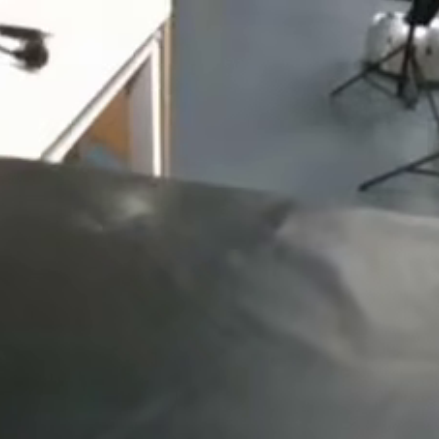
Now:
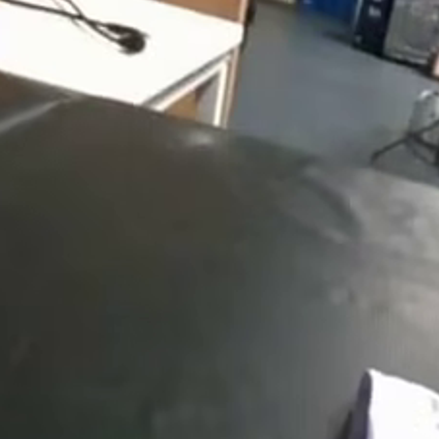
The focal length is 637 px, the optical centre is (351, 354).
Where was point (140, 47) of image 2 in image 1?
[42, 58]
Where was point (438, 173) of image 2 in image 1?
[402, 105]
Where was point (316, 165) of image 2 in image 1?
[292, 215]
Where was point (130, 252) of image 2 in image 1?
out of view
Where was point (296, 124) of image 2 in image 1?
[245, 70]
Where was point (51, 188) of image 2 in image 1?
out of view
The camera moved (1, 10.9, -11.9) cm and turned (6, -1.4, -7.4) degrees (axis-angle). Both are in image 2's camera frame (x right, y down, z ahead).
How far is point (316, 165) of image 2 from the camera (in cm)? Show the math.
Same point in image 1: (292, 215)
Lens distortion: small
Corrected for the turn = (292, 215) rotated by (-6, 1.4, 7.4) degrees = (322, 278)
Shift in y = 278 - 165 = 113 px
Pixels from centre = 278 - 354 = -76 px
Depth = (focal length * move down - pixels from centre * move ahead) / shift = (637 * 10.9 - (-76) * (-11.9)) / 113 = (6943.3 - 904.4) / 113 = 6038.9 / 113 = 53.4 cm
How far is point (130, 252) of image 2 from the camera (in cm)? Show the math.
Same point in image 1: out of view, so can't triangulate
Depth by eye: about 35.2 cm
